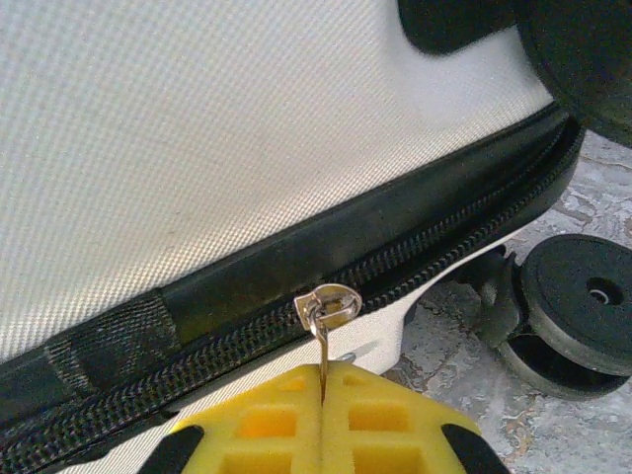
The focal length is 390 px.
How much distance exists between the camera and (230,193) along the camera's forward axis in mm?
71

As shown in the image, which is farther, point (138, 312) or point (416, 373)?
point (416, 373)

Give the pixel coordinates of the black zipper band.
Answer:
(425, 237)

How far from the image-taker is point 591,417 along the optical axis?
15.7 centimetres

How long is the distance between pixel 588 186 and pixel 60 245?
0.264 m

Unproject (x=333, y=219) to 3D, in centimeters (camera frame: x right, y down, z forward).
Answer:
(0.3, -0.4, 8.3)

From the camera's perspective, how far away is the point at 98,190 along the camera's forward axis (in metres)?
0.060

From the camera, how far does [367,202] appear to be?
0.085 m

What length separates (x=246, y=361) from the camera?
8.7cm

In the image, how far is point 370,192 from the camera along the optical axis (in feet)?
0.280

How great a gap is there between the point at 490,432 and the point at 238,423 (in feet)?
0.446

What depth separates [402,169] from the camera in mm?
87

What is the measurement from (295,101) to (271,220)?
2.4 centimetres

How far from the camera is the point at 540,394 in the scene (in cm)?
16.5

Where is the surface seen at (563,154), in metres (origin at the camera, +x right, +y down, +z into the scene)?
(0.066, -0.022, 0.103)

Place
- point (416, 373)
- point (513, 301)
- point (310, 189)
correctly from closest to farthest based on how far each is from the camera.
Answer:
point (310, 189), point (513, 301), point (416, 373)

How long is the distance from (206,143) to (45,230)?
0.029 m

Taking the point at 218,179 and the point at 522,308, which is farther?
the point at 522,308
